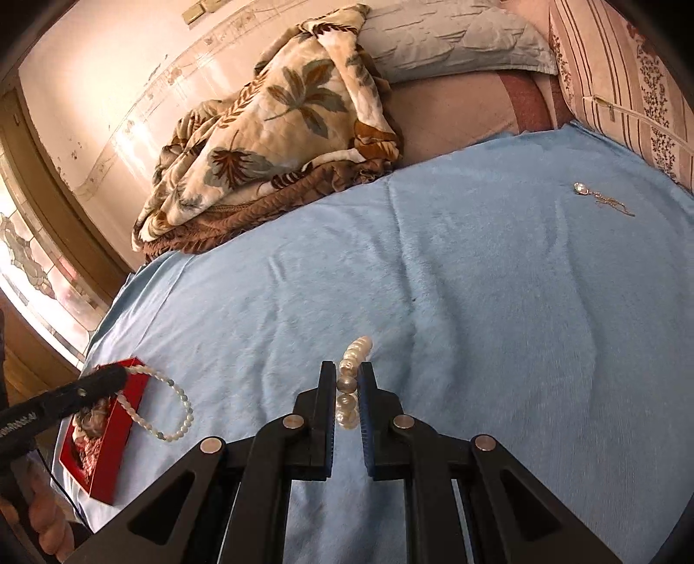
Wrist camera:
Query: Not the pixel distance, the real one: how far is the point at (292, 426) from the point at (277, 279)?
Result: About 273 millimetres.
Query: What's the distance to the point at (567, 321) from the camera position?
Result: About 136 millimetres.
Query: i need the depth for the point at (292, 426)
Result: About 74 millimetres.
